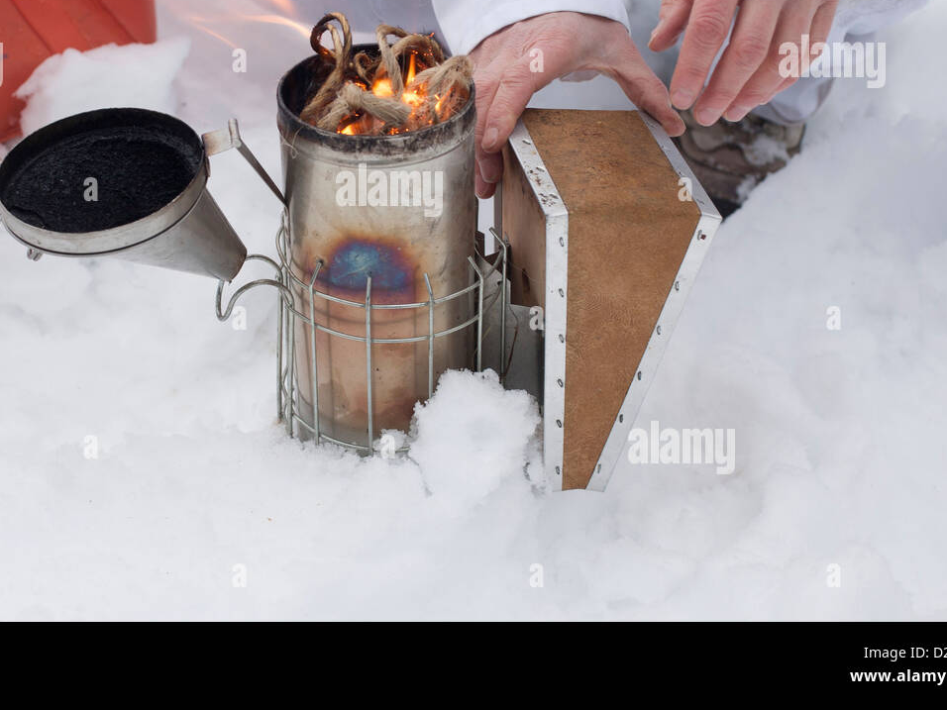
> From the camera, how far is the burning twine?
81.0 cm
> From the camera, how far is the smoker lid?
80.4 cm
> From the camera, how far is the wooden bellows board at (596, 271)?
77.1 cm
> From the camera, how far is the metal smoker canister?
79.0 cm
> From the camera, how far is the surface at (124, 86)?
114.7 cm
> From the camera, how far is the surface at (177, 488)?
83.8 cm
